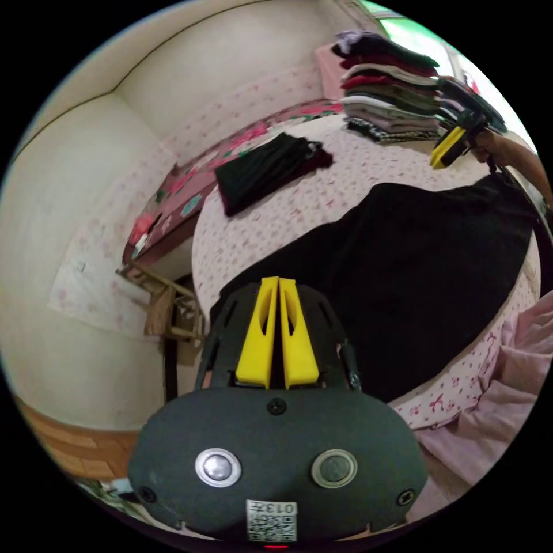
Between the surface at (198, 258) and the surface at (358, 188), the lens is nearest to the surface at (358, 188).
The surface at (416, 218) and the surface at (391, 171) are 9.8 inches apart.
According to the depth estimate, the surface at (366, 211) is 10.7 inches from the camera.
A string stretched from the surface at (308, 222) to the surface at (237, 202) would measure 9.4 inches.
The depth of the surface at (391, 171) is 13.2 inches.
